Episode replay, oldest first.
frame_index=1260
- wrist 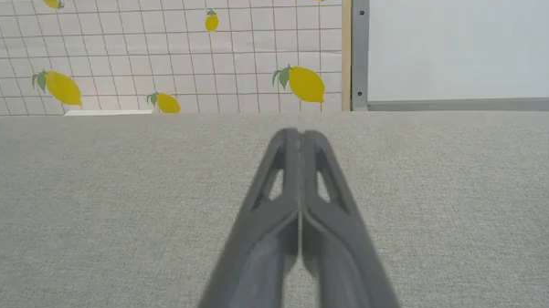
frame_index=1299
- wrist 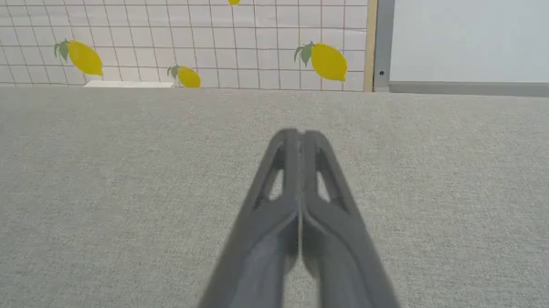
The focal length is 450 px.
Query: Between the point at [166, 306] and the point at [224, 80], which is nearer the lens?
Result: The point at [166, 306] is closer.
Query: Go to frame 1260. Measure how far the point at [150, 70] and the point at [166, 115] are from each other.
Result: Around 55.3 cm, point to point.
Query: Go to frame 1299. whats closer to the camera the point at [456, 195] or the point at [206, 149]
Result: It looks like the point at [456, 195] is nearer.
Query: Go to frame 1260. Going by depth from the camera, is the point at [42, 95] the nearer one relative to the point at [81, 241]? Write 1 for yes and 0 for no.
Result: 0
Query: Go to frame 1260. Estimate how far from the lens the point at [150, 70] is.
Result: About 104.4 cm from the camera.
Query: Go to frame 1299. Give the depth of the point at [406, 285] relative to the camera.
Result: I'd estimate 27.1 cm.
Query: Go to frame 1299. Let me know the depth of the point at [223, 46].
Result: I'd say 101.2 cm.
